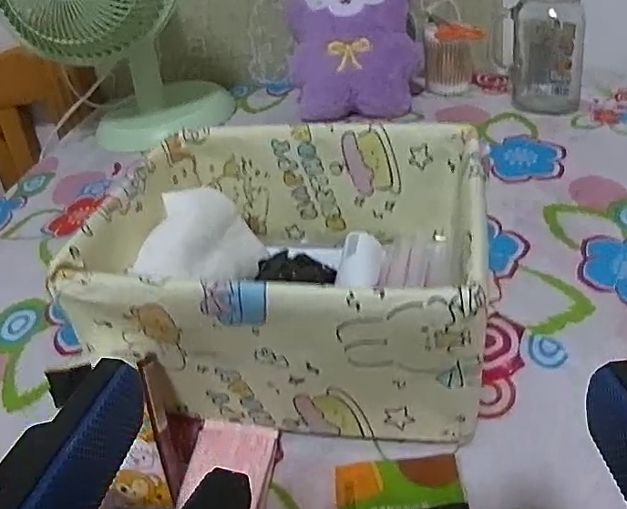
Question: in the picture how much farther away point (94, 9) is than point (206, 430)
Answer: Roughly 187 millimetres.

Question: What's the depth of point (503, 203) in this frame?
Answer: Close to 415 millimetres.

Question: Need to know how much deeper point (141, 11) is than point (186, 383).
Answer: Estimated 216 millimetres.

Question: What depth does the camera see point (164, 130) at?
Answer: Point (164, 130) sits about 589 millimetres away.

Question: Determine the distance from point (503, 203) to point (186, 383).
Answer: It's about 278 millimetres.

